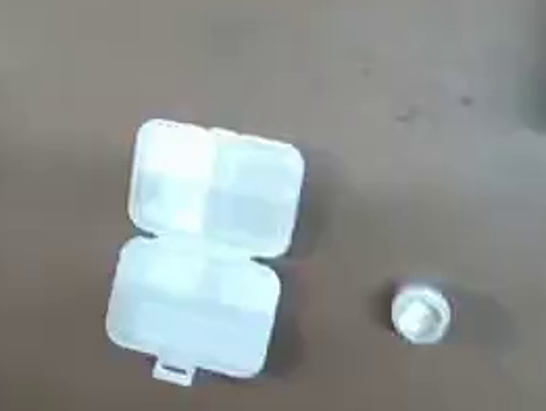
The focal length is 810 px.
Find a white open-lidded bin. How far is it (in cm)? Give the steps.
Location: (213, 192)
Endpoints: (182, 382), (225, 129)
Size in pixels = sqrt((225 - 182)^2 + (382 - 129)^2) = 257 px
Actual size: about 16.4 cm
Distance = focal length * actual size / size in pixels = 810 * 16.4 / 257 = 51.7 cm
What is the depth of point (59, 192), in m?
0.566
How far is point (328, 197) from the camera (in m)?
0.518
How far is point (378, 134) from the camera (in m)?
0.505
